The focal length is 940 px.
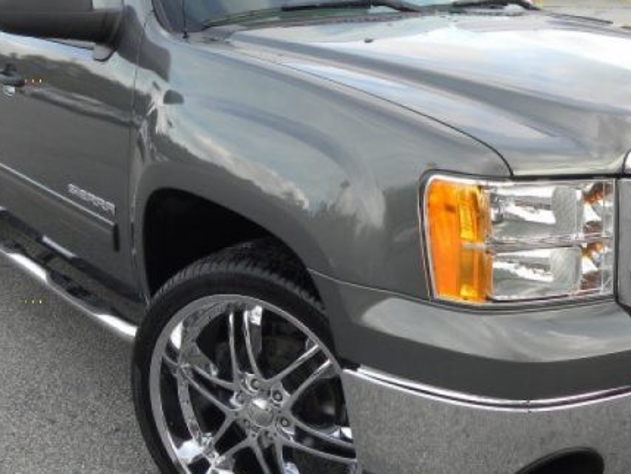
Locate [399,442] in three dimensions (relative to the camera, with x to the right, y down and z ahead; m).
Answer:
(0.19, 0.47, 2.14)

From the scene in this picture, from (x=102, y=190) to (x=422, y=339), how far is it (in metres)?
1.51

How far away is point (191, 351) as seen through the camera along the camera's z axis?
2787 mm

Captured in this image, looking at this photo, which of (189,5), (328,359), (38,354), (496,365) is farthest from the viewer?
(38,354)

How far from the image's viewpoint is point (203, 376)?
2.77m

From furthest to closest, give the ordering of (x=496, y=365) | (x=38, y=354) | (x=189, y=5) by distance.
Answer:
(x=38, y=354) > (x=189, y=5) > (x=496, y=365)

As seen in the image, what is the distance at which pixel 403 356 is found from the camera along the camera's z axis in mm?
2075

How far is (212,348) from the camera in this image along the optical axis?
281cm

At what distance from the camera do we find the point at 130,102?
294 cm

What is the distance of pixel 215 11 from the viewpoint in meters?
3.05

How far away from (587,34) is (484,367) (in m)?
1.51

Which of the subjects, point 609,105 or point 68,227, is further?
point 68,227

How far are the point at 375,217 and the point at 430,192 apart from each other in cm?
14

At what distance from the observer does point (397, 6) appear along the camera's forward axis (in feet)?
11.0

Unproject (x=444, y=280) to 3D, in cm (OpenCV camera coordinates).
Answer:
(28, 9, 204)

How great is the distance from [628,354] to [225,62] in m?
1.33

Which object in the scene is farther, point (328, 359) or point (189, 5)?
point (189, 5)

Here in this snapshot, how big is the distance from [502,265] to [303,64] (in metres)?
0.85

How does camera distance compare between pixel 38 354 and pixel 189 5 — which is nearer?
pixel 189 5

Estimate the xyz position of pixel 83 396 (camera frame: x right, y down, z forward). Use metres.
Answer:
(-0.91, 0.63, 3.70)

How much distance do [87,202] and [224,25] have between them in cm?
80

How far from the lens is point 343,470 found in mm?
2626

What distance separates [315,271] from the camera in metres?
2.24
